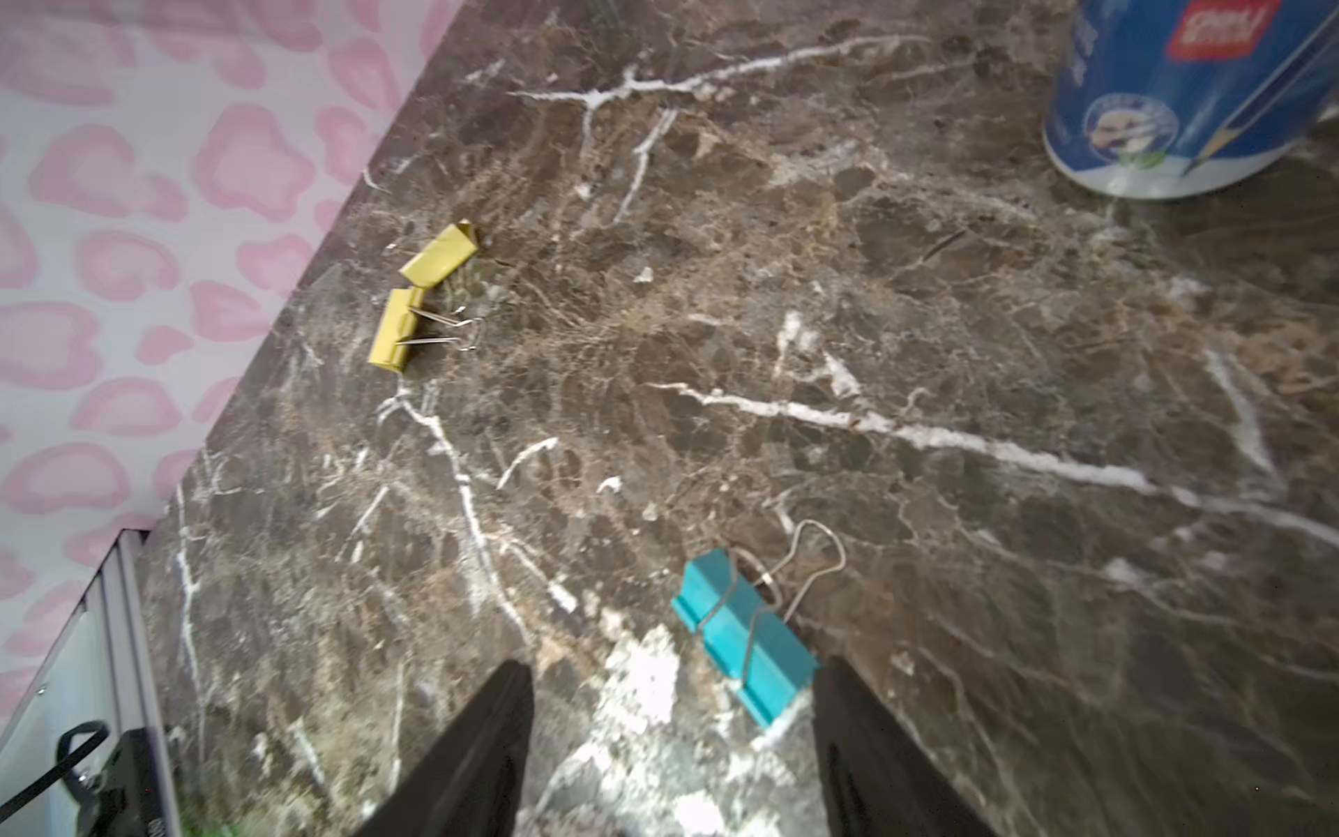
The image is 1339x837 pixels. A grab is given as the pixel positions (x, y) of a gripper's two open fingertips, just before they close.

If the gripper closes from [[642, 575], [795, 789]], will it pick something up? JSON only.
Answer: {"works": false, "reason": "slips"}

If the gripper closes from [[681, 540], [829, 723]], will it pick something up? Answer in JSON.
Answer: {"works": true}

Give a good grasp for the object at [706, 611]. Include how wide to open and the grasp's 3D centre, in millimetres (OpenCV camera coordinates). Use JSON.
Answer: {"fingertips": [[676, 537], [829, 739]], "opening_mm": 81, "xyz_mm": [29, 69, 170]}

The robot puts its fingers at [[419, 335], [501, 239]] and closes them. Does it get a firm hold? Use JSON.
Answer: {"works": false, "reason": "finger_hits_object"}

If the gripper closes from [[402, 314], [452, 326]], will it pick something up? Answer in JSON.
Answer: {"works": true}

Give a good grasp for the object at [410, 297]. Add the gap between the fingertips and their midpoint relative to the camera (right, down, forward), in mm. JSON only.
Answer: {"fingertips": [[375, 382], [455, 292]], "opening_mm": 83, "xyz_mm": [-169, -51, 315]}

